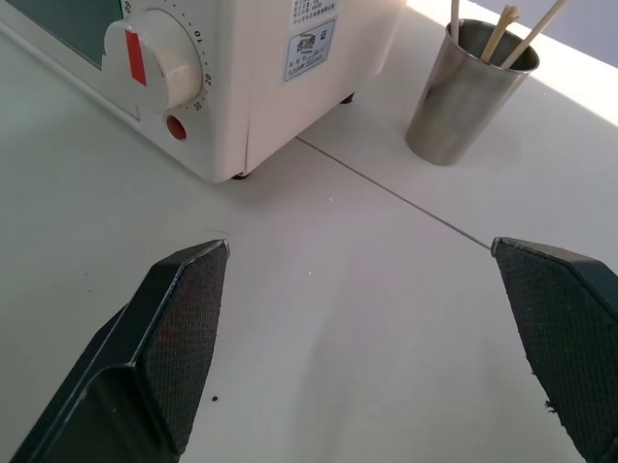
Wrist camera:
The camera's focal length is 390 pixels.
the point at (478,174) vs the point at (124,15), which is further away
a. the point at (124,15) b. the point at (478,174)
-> b
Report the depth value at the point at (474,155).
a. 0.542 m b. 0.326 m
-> b
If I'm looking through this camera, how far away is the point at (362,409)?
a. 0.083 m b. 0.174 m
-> b
